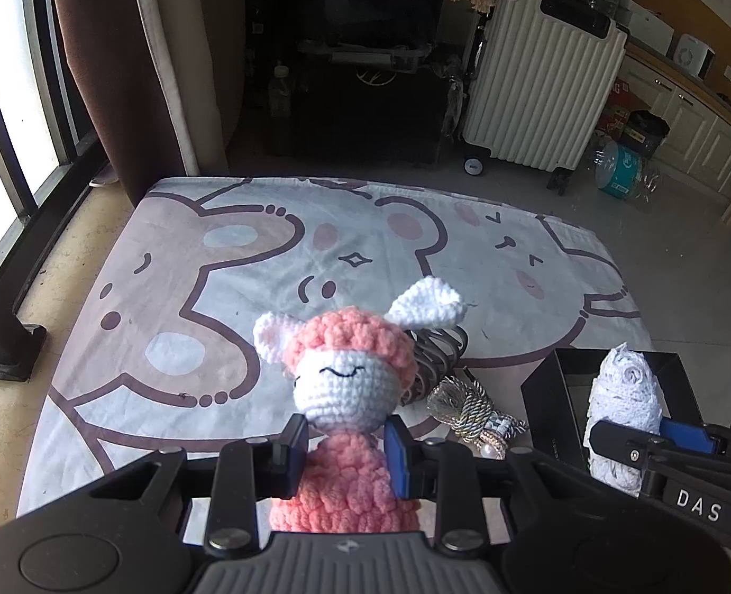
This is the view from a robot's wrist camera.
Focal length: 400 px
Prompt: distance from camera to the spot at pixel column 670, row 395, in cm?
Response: 34.6 cm

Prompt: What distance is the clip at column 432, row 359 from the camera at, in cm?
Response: 32.7 cm

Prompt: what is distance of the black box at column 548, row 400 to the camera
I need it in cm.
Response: 31.8 cm

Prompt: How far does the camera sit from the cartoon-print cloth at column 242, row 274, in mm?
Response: 415 mm

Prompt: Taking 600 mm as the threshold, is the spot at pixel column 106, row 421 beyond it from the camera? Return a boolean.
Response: False

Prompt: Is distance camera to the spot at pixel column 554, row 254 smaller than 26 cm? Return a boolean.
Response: False

